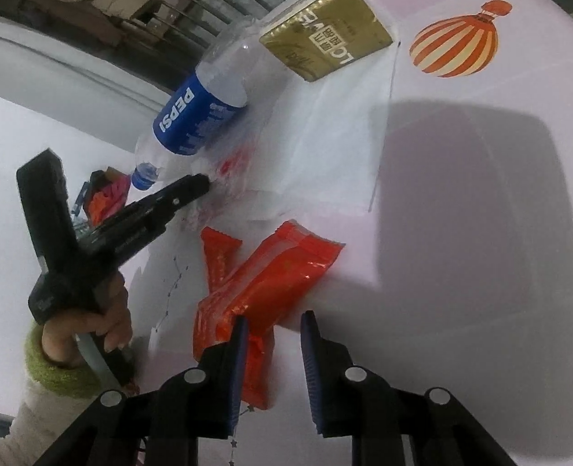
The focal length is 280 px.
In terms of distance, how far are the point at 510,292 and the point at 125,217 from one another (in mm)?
269

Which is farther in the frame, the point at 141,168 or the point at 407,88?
the point at 141,168

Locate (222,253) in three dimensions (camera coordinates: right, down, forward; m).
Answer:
(-0.043, 0.014, 0.188)

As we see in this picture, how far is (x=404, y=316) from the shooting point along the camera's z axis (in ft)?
0.329

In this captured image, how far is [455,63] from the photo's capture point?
0.376 ft

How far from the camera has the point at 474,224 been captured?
0.302ft

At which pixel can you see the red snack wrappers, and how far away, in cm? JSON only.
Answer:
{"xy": [262, 282], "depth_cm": 13.3}

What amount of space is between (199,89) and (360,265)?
19.7cm

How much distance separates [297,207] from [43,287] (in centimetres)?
18.6

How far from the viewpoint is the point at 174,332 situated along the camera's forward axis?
21.4 centimetres

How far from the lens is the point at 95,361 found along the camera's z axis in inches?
7.47

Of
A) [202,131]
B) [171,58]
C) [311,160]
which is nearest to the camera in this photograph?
[311,160]

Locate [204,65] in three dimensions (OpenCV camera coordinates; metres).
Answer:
(-0.069, -0.148, 0.208)

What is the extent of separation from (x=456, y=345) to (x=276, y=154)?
0.162 metres

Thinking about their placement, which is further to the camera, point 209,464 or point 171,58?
point 171,58

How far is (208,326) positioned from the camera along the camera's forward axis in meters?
0.143

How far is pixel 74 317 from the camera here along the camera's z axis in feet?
0.528

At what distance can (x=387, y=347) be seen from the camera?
100 mm
